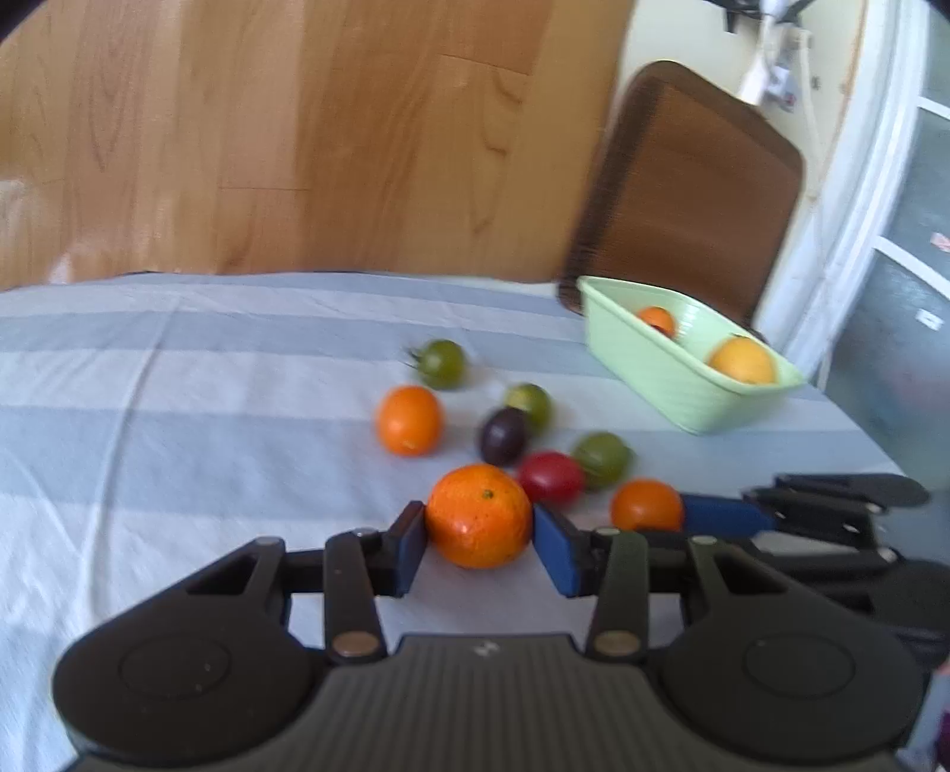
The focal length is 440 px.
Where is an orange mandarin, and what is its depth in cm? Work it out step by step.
Position in the image: (478, 515)
Edge pixels: (479, 463), (479, 569)
Span in pixels = 569 - 463 = 106 px
True span ≈ 3.6 cm
Distance = focal length * true span / span in pixels = 440 * 3.6 / 106 = 14.9 cm
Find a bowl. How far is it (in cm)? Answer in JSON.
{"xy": [654, 368], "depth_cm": 29.1}
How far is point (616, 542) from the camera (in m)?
0.098
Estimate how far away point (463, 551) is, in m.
0.136
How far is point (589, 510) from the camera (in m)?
0.202
